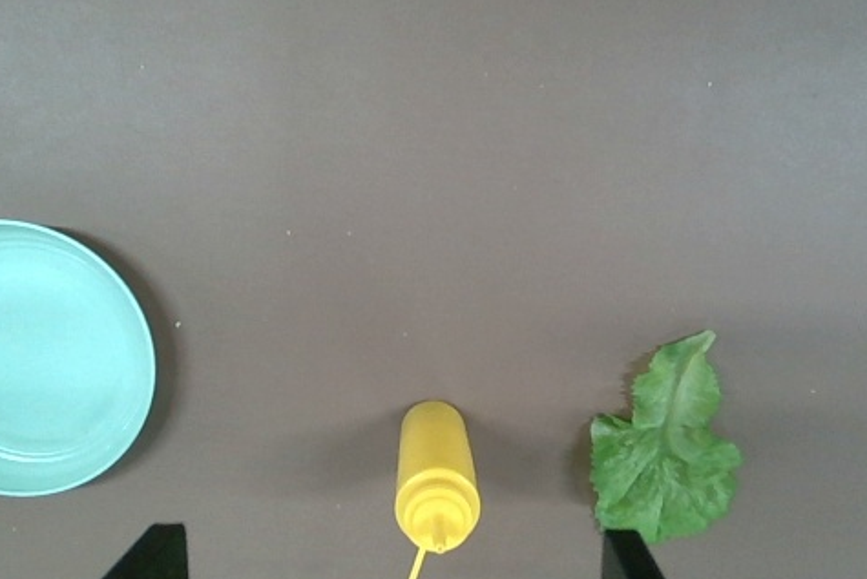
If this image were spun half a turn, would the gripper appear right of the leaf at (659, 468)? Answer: Yes
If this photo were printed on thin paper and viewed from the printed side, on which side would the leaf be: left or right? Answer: Right
